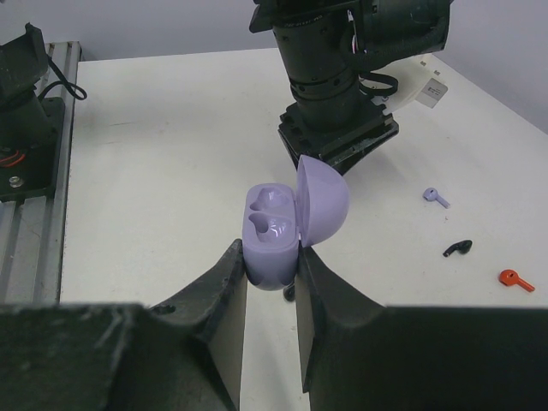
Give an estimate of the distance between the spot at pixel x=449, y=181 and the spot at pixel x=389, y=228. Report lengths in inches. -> It comes to 5.3 inches.
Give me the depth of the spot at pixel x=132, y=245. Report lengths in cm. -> About 33.4 centimeters from the camera.
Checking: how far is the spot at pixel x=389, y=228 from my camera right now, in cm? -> Roughly 37.5 centimeters.
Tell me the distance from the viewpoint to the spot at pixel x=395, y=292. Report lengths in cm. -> It's about 32.1 centimeters away.
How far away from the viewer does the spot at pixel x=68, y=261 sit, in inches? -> 12.4 inches, roughly.
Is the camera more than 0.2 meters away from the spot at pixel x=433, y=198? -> Yes.
